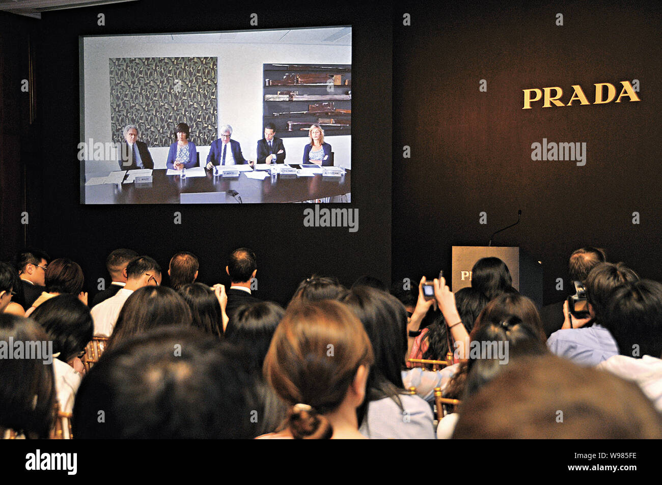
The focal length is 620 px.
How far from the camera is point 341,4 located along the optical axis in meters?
6.49

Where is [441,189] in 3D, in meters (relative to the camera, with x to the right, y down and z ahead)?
(1.21, -0.58, 6.86)

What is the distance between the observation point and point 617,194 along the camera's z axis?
6.31 m

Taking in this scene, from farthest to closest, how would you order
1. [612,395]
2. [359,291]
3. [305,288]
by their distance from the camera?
[305,288] > [359,291] > [612,395]

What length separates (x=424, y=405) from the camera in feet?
5.84

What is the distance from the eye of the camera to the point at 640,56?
621cm

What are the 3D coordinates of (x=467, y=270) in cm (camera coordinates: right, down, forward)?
(128, 26, 585)

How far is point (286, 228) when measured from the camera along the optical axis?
6613 mm

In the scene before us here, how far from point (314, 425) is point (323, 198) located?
17.5 ft

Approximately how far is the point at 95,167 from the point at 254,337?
17.6 ft

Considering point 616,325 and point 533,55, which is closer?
point 616,325

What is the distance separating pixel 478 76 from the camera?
6.70 metres

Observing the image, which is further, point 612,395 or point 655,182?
point 655,182

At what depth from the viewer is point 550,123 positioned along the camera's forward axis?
6.52m

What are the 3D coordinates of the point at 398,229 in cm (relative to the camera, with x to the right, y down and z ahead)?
(76, -15, 700)

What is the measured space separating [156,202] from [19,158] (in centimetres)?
164

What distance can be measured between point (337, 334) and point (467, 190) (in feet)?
18.5

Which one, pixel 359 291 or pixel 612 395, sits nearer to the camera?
pixel 612 395

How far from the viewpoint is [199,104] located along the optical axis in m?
6.72

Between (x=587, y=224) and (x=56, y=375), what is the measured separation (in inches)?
221

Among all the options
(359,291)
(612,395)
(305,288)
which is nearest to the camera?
(612,395)

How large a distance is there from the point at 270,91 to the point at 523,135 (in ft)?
8.94

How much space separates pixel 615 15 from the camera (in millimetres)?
6266
